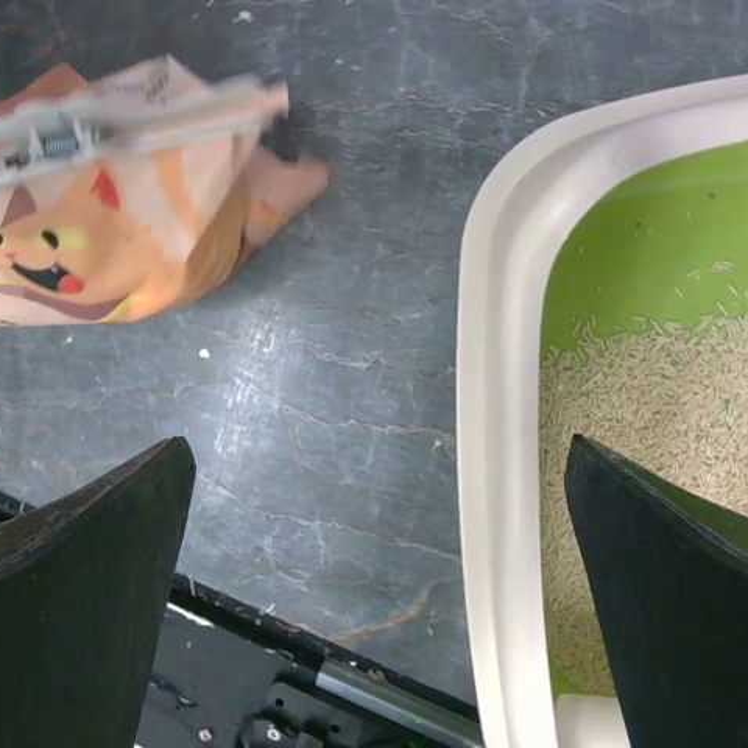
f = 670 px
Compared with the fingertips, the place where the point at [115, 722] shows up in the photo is lower.
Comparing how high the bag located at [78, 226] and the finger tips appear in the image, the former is higher.
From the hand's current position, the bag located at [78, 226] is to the left.
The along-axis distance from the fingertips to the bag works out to 6.8 in.
